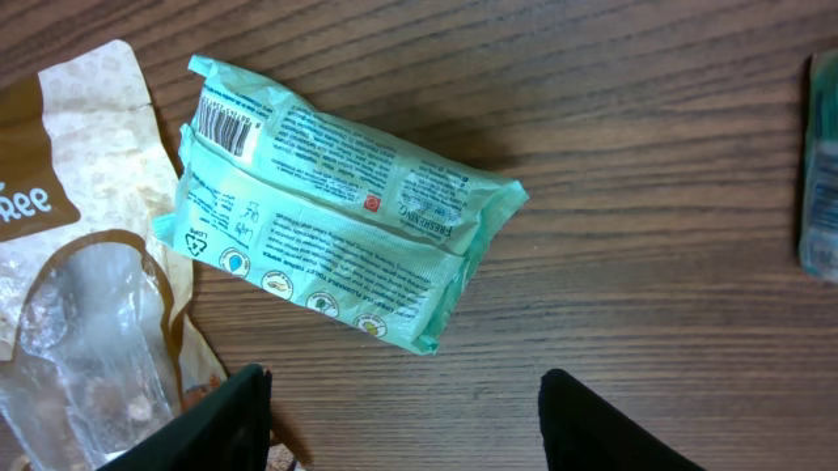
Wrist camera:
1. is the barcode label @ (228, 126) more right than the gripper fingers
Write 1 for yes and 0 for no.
0
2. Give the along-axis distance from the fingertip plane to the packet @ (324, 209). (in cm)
About 6.8 centimeters.
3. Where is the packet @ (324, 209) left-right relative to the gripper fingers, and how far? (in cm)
Left by 3.3 centimeters.
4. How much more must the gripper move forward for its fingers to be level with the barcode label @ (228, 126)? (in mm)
About 74 millimeters.
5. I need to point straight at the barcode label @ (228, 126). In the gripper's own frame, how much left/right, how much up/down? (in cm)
Left by 6.4 centimeters, then up by 4.5 centimeters.
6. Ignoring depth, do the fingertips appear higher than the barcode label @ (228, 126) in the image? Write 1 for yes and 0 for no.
0.
